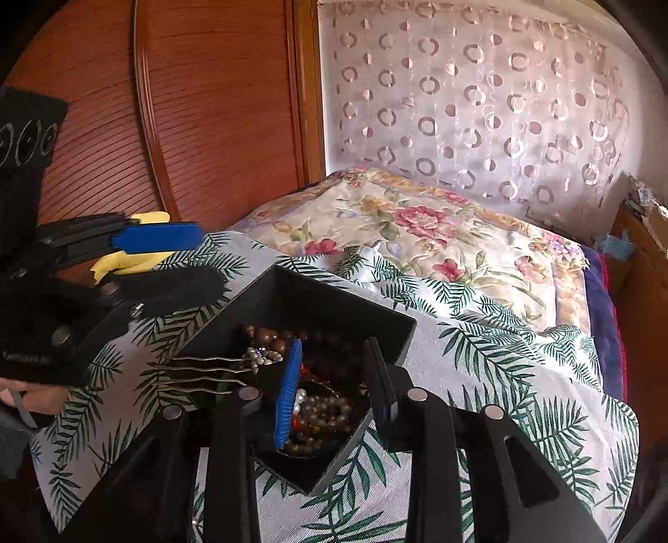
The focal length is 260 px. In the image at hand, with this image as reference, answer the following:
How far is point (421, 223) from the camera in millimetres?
932

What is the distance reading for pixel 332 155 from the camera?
2.098 metres

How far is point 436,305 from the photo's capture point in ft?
1.839

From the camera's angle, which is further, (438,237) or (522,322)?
(438,237)

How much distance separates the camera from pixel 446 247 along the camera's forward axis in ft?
2.642

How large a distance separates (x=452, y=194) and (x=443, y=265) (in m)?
0.621

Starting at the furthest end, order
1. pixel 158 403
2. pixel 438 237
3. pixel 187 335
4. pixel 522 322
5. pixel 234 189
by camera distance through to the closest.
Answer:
pixel 234 189, pixel 438 237, pixel 522 322, pixel 187 335, pixel 158 403

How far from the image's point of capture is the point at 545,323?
0.527 m

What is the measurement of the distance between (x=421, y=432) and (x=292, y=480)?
7.6cm

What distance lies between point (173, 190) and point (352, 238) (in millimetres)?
649

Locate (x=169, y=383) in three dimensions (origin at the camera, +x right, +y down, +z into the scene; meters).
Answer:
(-0.151, 0.094, 0.189)

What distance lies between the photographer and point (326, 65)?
156.2 centimetres

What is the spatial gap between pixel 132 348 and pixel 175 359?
0.137 meters

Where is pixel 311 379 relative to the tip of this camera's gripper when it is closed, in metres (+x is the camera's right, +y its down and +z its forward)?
(-0.017, 0.036, 0.053)

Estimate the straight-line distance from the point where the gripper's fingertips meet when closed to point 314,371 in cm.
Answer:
7.6

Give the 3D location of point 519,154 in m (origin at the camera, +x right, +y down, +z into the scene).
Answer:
(1.258, -0.857, 1.234)

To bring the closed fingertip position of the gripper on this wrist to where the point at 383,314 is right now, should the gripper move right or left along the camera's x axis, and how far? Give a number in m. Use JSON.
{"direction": "right", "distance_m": 0.033}

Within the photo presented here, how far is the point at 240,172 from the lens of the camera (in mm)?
936

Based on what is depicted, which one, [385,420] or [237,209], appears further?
[237,209]

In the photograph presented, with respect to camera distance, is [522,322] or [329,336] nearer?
[329,336]

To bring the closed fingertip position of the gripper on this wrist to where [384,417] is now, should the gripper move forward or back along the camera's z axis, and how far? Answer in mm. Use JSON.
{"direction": "back", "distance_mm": 57}

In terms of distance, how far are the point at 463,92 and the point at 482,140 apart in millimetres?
358

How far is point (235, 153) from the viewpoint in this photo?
879 millimetres

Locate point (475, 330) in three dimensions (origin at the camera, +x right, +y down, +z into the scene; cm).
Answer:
(13.9, 4.7, 22.1)

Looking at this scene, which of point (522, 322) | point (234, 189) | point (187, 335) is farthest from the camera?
point (234, 189)

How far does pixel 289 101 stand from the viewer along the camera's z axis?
970 millimetres

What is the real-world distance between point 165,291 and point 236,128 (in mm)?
1009
